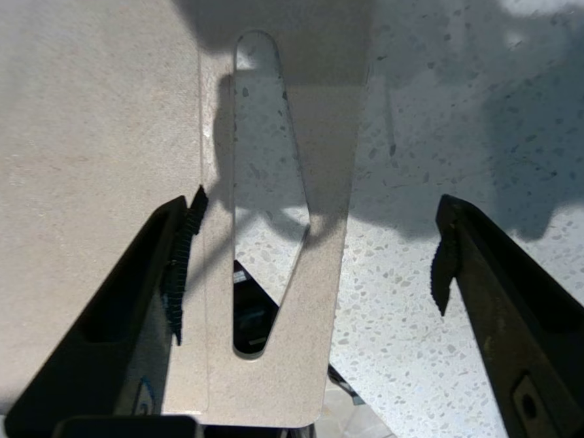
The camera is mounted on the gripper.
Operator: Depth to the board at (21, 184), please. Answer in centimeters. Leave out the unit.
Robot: 17
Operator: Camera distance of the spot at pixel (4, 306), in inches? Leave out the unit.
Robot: 8
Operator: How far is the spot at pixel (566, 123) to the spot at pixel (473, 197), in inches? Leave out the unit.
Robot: 2
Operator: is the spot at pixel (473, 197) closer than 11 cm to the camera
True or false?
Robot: False.
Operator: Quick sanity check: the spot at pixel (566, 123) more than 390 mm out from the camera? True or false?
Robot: False.
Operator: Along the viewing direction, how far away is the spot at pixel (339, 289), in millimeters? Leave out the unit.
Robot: 198
